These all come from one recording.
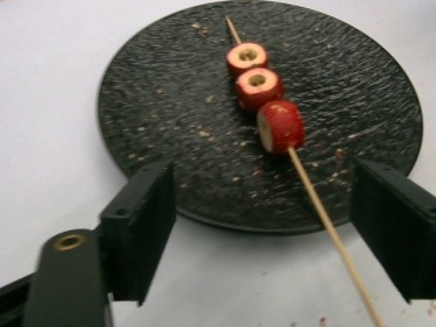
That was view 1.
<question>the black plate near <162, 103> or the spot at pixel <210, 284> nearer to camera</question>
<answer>spot at pixel <210, 284></answer>
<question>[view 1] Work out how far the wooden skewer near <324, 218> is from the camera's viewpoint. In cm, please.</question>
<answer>14.0</answer>
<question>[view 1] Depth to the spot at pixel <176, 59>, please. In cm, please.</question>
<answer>22.2</answer>
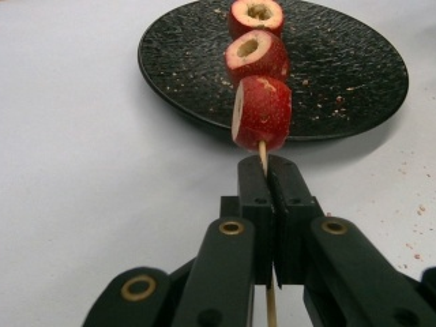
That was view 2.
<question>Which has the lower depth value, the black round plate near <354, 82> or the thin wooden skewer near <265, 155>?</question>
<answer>thin wooden skewer</answer>
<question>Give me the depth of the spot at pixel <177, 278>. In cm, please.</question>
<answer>6.6</answer>
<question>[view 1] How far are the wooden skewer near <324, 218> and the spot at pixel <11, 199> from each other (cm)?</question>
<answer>17.3</answer>
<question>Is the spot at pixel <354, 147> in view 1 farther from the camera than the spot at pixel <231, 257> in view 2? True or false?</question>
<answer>true</answer>
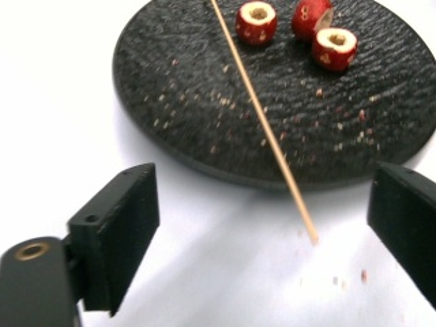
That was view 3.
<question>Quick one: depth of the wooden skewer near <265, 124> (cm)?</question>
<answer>16.8</answer>
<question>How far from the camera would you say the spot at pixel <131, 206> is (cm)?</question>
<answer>8.0</answer>
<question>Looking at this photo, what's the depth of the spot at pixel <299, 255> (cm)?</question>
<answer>14.2</answer>
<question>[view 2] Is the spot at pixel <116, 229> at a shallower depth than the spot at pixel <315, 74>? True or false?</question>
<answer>true</answer>
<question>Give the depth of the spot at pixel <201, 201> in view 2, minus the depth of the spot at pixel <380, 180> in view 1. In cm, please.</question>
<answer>8.2</answer>
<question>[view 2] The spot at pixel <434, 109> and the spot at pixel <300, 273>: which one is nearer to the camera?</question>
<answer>spot at pixel <300, 273></answer>
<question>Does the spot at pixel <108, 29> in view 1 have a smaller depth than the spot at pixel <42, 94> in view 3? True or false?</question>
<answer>false</answer>
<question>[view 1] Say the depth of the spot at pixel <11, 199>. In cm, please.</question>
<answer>17.4</answer>
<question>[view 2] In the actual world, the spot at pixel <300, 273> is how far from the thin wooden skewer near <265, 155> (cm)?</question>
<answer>4.2</answer>
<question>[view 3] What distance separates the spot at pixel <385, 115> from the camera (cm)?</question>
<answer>17.2</answer>
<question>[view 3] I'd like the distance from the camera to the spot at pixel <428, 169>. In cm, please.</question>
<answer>16.8</answer>
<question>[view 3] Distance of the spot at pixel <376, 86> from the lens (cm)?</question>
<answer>18.8</answer>
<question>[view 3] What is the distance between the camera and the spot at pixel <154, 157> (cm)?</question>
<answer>17.2</answer>
